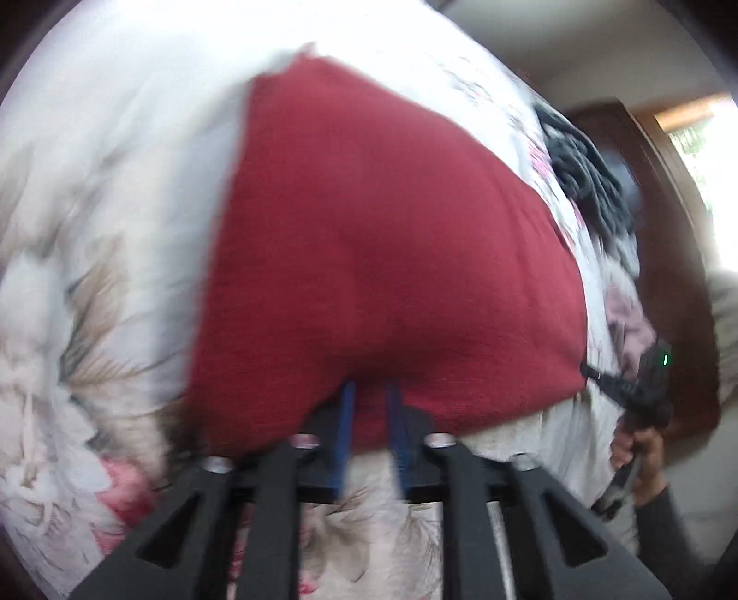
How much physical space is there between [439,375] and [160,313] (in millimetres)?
135

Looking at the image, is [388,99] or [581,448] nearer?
[388,99]

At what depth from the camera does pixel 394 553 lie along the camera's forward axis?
0.399ft

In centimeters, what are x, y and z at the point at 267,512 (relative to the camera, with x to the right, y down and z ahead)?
(-2.3, 4.4, 5.0)

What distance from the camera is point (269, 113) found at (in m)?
0.117

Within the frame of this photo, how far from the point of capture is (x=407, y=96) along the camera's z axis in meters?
0.238

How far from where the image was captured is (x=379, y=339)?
0.121 m

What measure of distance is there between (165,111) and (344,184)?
0.346 feet

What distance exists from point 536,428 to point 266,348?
0.265 m

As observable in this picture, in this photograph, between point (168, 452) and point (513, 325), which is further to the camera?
point (513, 325)

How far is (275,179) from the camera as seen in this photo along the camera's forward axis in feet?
0.361

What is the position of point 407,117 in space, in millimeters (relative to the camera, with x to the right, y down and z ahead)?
(31, -155, 184)

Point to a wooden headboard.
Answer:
(664,221)

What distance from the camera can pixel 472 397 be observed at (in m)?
0.160

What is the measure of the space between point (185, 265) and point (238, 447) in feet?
0.219

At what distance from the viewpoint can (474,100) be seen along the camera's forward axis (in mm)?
375

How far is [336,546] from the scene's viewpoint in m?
0.104

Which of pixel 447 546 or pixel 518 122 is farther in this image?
pixel 518 122
